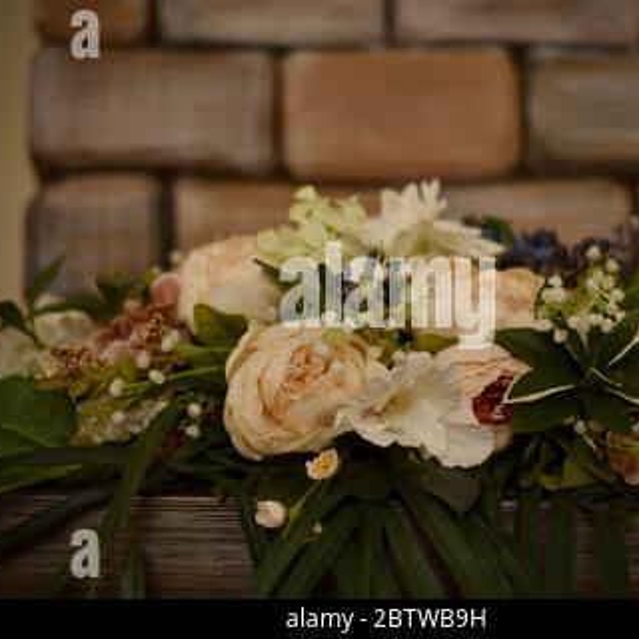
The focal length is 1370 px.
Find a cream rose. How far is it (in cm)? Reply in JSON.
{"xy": [292, 388], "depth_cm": 82.6}
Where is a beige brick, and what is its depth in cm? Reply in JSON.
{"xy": [154, 110], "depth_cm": 120.5}
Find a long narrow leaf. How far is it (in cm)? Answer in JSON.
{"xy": [136, 472], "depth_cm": 81.3}
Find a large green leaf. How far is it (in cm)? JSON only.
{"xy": [544, 412], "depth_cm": 83.6}
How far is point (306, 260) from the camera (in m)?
0.91
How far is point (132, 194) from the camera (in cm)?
121.0
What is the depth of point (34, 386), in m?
0.91
